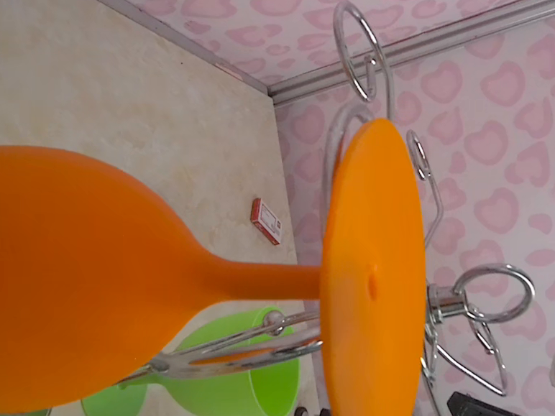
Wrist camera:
Can you estimate how far the point at (150, 298) is from the point at (129, 92), in inches? Leave out the unit. -> 18.3
depth of the point at (118, 354)
Answer in inches. Leave out the unit. -> 5.7
Now find how far the point at (67, 292) is from the point at (118, 354). Answer in inches. Leave out the unit. -> 0.9
